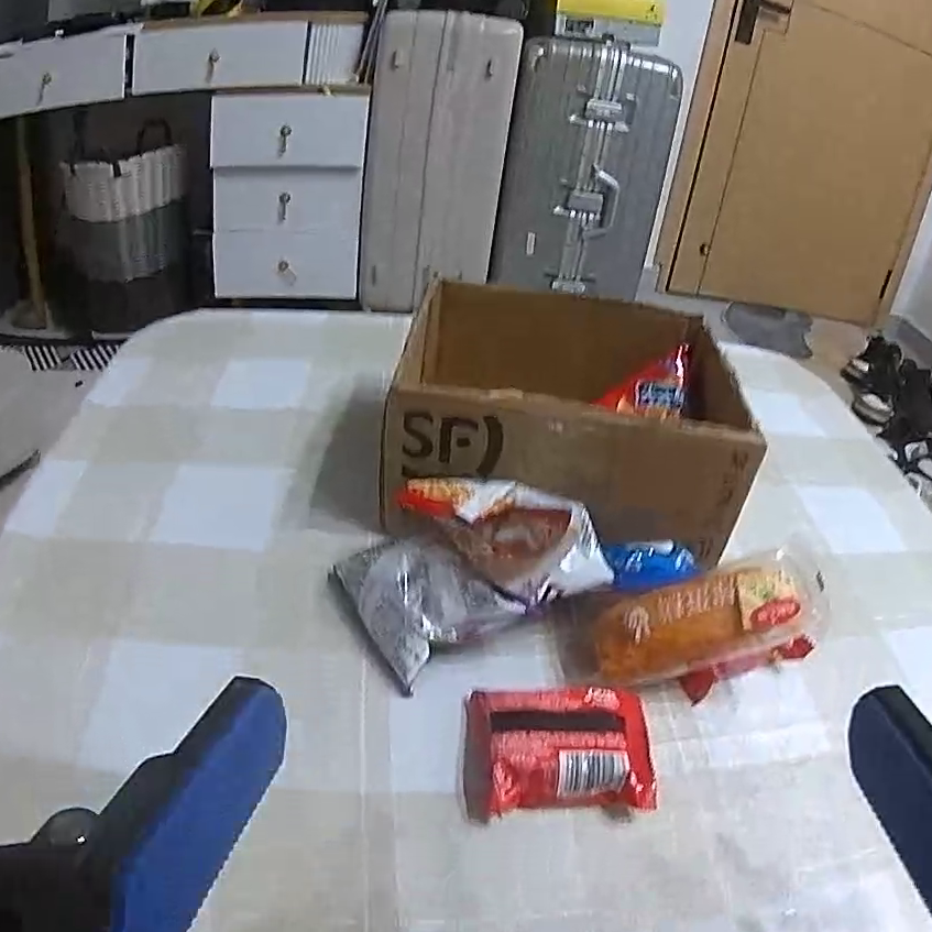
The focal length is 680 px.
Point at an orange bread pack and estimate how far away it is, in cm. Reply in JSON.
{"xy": [697, 615], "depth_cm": 37.7}
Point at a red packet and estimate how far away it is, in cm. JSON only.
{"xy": [559, 753], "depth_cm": 33.2}
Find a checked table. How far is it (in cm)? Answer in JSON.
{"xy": [168, 571], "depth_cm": 39.7}
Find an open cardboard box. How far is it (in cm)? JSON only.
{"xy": [576, 450], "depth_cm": 42.3}
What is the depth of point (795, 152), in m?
2.399
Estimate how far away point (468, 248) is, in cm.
179.3
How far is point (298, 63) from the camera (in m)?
1.329
